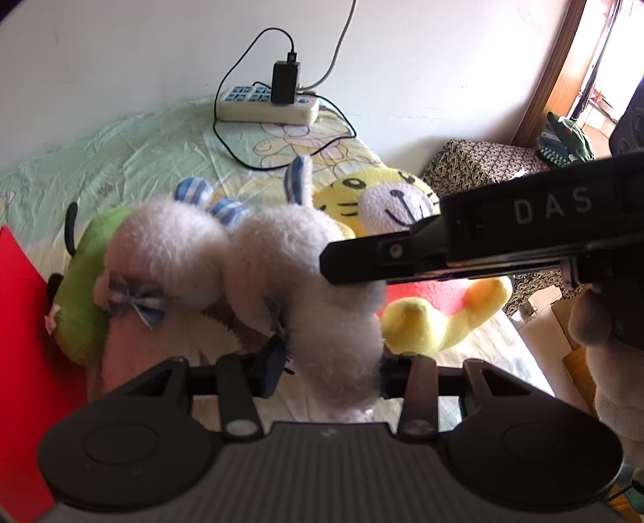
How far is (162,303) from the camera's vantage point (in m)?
0.136

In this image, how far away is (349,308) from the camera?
0.113 meters

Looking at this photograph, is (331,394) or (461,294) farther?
(461,294)

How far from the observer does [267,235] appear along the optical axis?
0.128 metres

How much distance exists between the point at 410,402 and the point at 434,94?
85.5cm

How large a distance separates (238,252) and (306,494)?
11.2 cm

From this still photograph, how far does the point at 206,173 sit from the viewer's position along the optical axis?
0.337m

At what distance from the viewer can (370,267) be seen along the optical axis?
102mm

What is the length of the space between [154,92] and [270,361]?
1.865ft

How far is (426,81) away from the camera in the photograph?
25.89 inches

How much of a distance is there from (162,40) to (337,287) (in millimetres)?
551

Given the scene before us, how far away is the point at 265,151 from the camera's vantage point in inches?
14.96

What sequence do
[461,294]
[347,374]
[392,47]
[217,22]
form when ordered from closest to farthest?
[347,374], [461,294], [217,22], [392,47]

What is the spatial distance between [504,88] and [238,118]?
0.896 m

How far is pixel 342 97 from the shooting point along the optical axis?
0.616 meters

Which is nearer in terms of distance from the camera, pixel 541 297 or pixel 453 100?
pixel 453 100

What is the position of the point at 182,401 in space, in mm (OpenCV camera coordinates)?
(-43, 39, 72)

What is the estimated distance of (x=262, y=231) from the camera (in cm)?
12.9

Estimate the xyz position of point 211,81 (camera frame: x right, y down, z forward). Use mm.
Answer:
(-232, -354, 459)

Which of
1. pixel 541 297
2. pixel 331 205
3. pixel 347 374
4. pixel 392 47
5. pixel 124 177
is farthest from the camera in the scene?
pixel 541 297

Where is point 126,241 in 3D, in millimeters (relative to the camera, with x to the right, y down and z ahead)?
(-107, -13, 128)

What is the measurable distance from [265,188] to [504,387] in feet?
1.030

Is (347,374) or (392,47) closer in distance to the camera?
(347,374)
